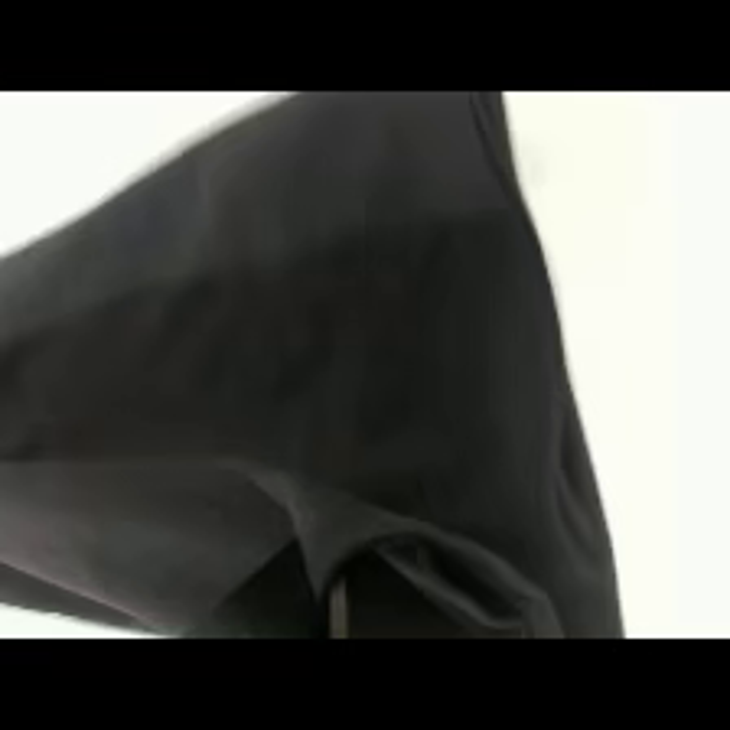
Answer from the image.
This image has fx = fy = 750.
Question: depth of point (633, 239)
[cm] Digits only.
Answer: 17.9

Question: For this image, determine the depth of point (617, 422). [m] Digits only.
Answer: 0.195

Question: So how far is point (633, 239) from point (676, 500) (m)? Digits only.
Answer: 0.067

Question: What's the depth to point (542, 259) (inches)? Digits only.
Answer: 7.6

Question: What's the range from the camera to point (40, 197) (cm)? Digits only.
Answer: 31.5

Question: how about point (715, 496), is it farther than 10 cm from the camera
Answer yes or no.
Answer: Yes

